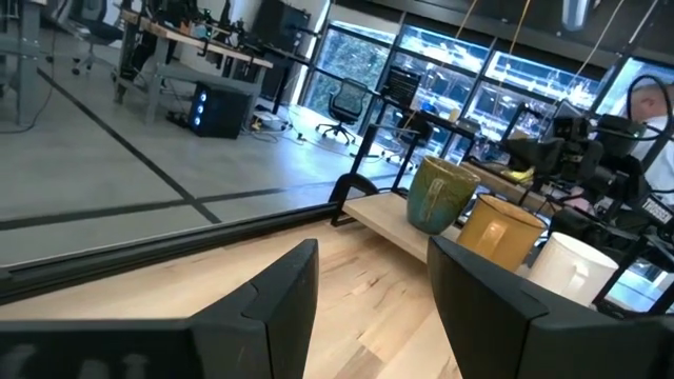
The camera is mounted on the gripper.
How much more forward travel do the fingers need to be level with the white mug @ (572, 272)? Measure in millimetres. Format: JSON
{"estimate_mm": 283}
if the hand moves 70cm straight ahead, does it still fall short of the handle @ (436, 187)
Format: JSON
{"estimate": false}
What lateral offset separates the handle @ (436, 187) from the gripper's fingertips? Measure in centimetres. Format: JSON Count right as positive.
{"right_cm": 13.3}
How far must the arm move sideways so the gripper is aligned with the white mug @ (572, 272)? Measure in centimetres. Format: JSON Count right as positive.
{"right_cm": 29.0}
